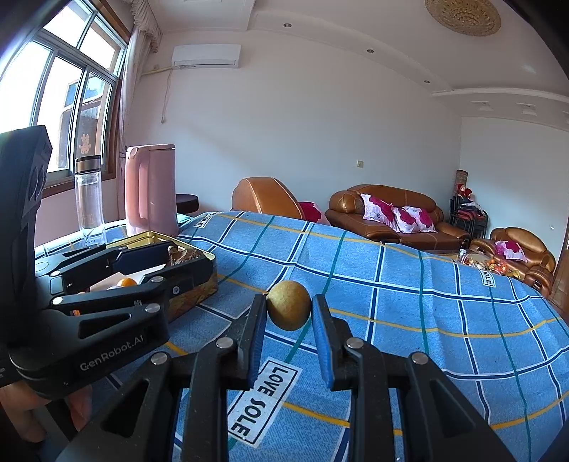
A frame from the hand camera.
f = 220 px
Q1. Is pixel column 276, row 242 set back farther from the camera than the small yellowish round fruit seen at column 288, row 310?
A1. yep

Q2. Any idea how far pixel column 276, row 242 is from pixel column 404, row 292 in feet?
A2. 0.8 feet

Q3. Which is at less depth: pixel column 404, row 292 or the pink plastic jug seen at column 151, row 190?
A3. pixel column 404, row 292

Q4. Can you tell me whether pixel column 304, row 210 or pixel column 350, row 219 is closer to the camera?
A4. pixel column 304, row 210

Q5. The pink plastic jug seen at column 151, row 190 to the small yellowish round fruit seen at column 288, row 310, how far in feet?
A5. 1.4 feet

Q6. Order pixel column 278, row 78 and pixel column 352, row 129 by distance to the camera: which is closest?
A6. pixel column 278, row 78

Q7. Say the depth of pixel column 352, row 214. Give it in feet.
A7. 7.9 feet

